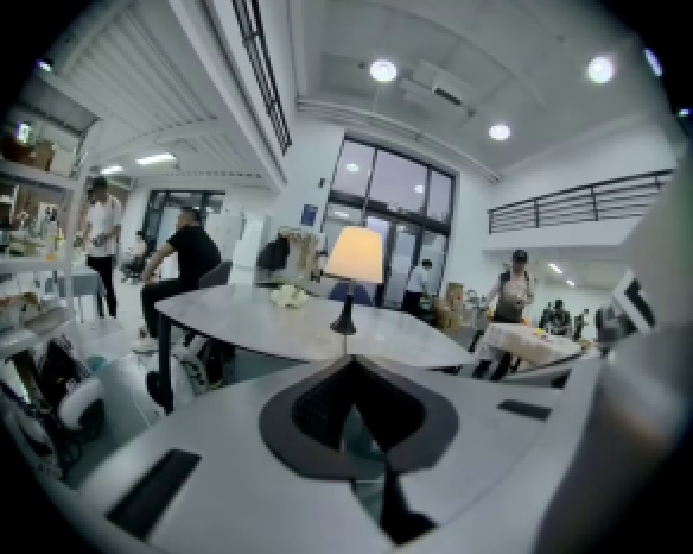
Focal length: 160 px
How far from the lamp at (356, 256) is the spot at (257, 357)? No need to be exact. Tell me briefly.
My estimate is 1.4 m.
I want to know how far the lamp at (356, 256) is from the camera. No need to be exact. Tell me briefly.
It's 0.5 m away.
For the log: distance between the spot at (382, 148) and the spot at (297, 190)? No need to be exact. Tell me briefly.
Roughly 2.6 m in a straight line.
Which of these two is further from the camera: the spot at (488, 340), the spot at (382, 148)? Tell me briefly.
The spot at (382, 148) sits farther back.
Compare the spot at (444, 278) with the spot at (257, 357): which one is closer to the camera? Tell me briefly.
That's the spot at (257, 357).
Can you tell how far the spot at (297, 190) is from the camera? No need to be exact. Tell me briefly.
The camera is 3.3 m from the spot at (297, 190).
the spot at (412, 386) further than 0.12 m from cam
Nope
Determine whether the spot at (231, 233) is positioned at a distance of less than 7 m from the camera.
Yep
